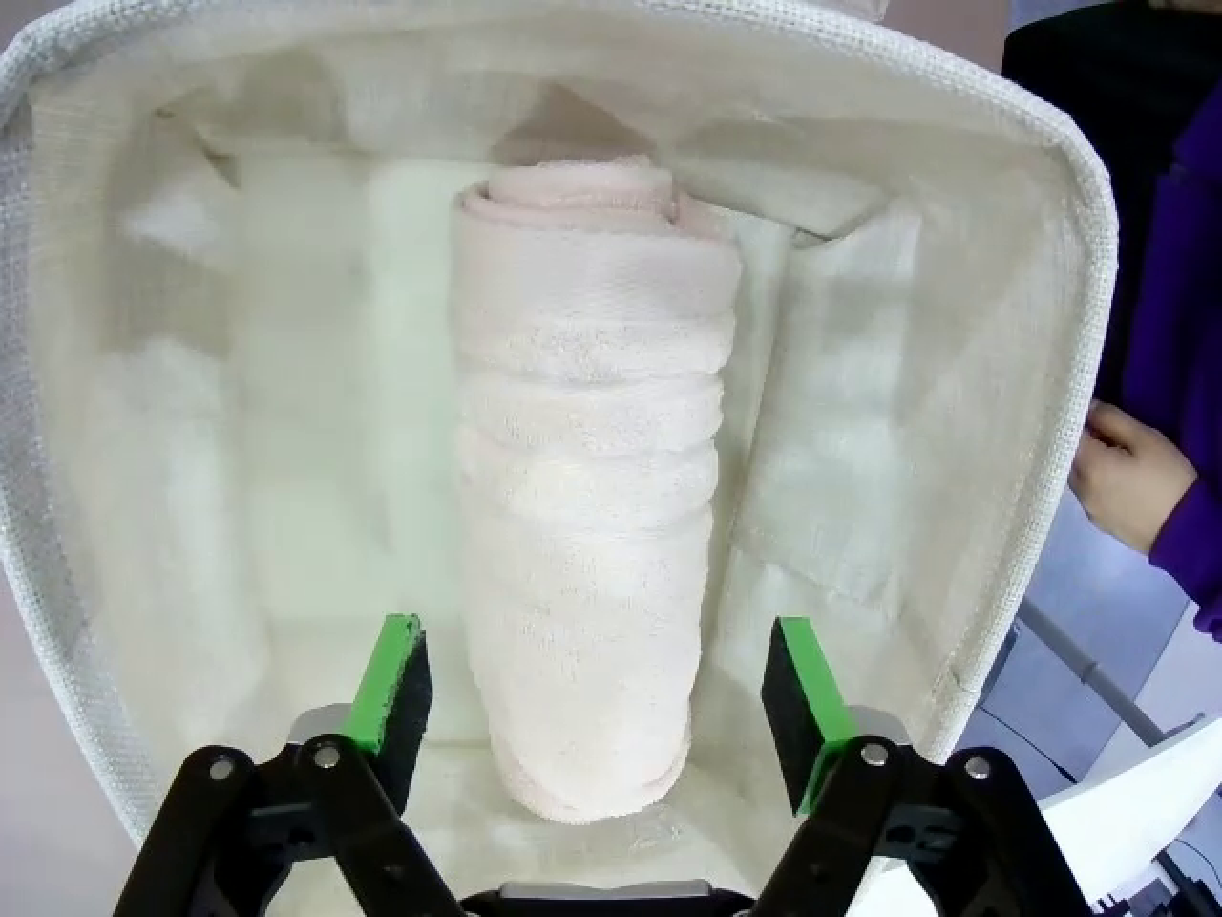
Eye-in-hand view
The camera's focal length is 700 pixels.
In camera coordinates, the pink towel has a depth of eighteen centimetres.
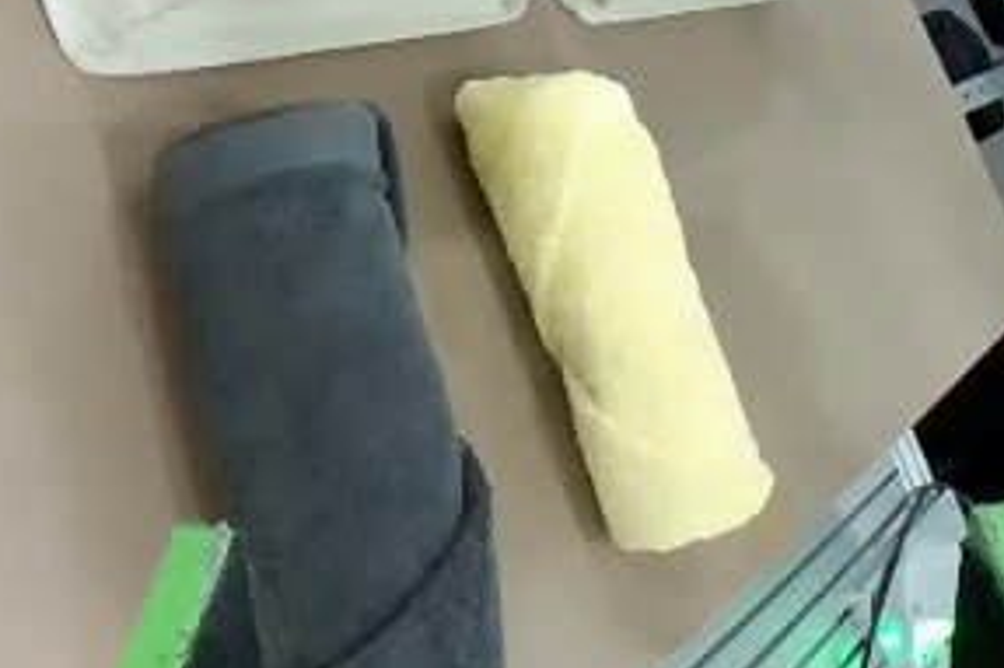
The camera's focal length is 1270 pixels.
In camera coordinates, the rolled dark grey towel at pixel (330, 421) has a depth of thirty-nine centimetres.
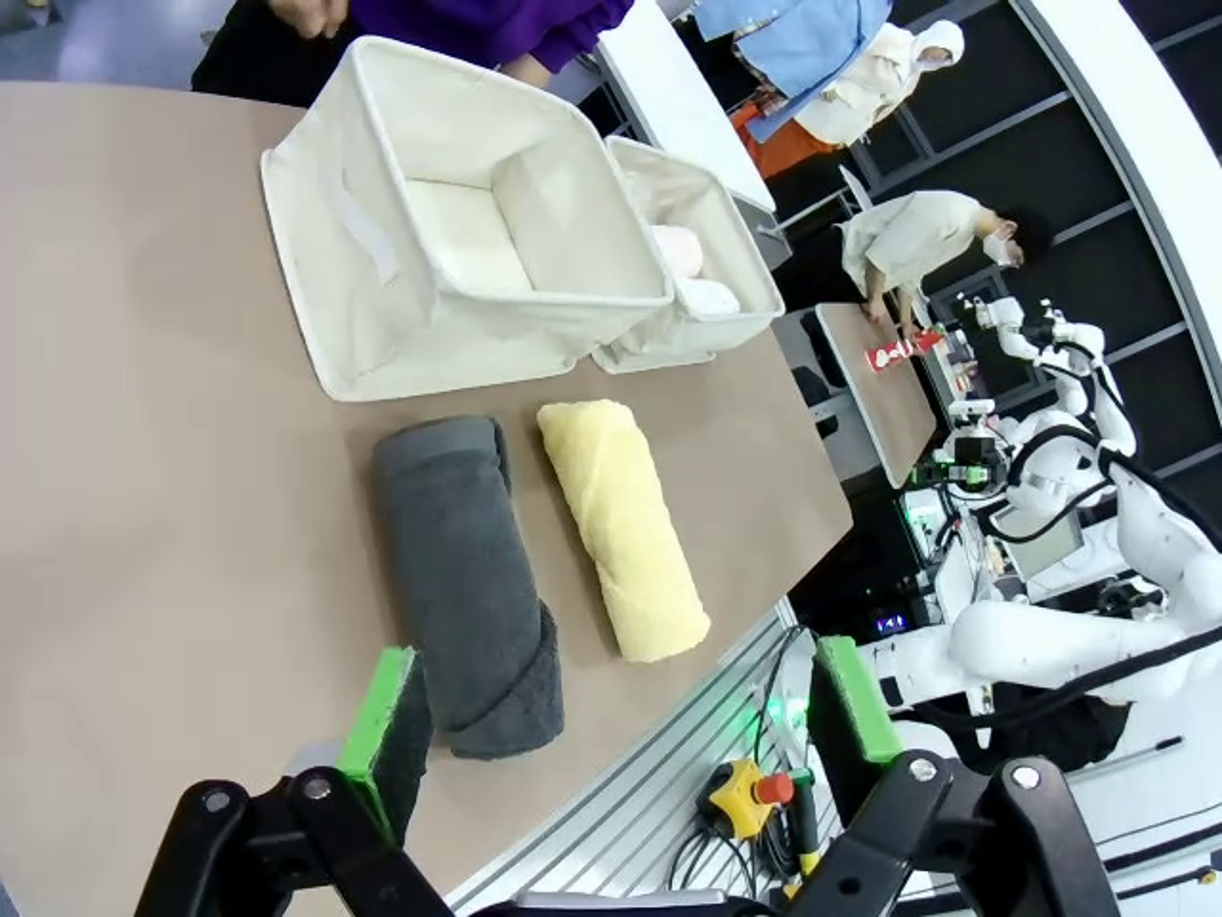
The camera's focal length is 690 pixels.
In camera coordinates, the grey towel at pixel (466, 583) has a depth of thirty-nine centimetres.
